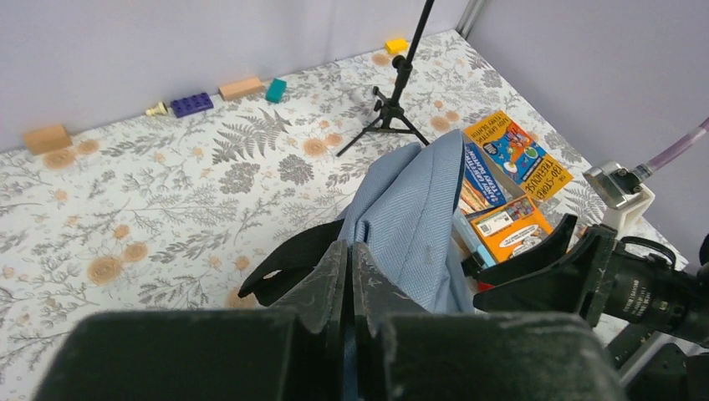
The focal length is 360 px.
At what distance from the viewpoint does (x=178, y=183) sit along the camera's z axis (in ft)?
1.80

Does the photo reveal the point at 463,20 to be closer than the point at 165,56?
No

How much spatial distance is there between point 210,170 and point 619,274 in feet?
1.78

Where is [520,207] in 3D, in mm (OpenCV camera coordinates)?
(284, 5, 620)

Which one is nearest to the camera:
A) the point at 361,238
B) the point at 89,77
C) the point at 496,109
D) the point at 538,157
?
the point at 361,238

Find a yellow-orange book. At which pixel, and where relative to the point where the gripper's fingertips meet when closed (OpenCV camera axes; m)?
(518, 154), offset (0.313, -0.113, 0.536)

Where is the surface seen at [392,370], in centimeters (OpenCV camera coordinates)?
(0.3, 1.5, 3.2)

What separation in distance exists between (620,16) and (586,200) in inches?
12.98

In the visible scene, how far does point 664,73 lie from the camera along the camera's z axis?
607 mm

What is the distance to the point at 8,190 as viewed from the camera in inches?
19.58

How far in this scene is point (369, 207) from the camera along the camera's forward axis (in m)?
0.16

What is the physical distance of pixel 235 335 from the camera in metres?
0.03

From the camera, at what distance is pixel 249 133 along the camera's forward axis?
621 mm

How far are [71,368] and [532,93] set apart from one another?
939 mm

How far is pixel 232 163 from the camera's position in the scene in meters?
0.59

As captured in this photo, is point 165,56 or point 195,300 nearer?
point 195,300

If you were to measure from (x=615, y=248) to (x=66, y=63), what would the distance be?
66.6 centimetres

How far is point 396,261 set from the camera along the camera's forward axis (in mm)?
159
